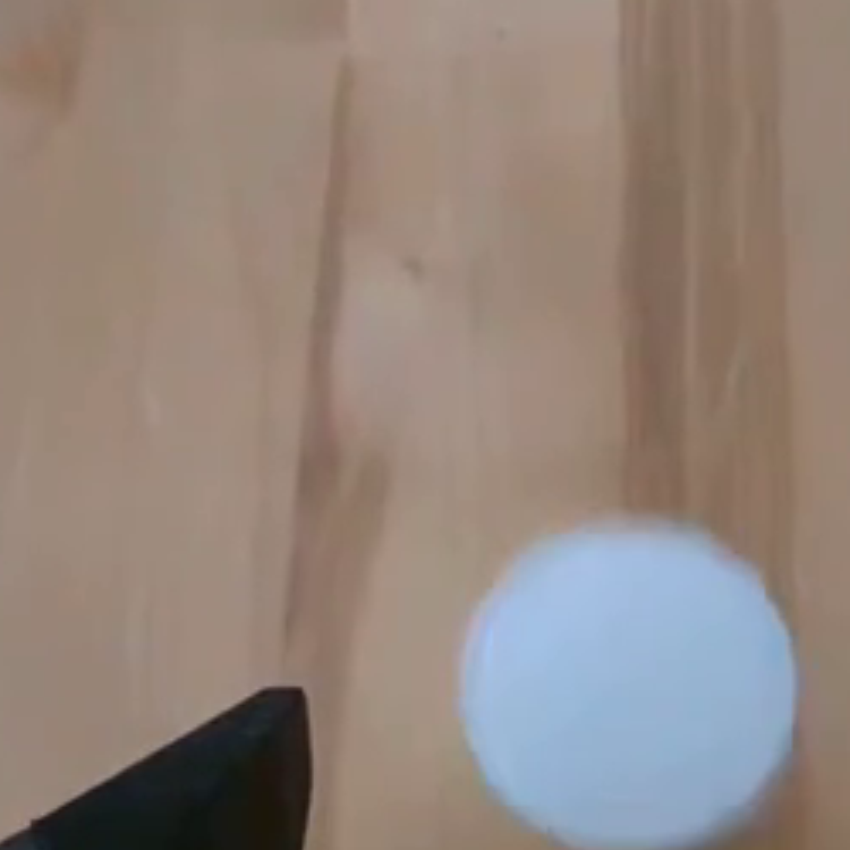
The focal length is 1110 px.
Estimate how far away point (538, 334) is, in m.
0.165
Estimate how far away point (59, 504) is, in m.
0.164
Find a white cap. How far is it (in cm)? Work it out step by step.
Pixel: (627, 685)
Opposite edges: (460, 691), (797, 691)
Size in pixels = 797 - 460 = 337 px
Actual size: about 2.5 cm
Distance = focal length * actual size / size in pixels = 1110 * 2.5 / 337 = 8.2 cm
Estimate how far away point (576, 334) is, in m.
0.164
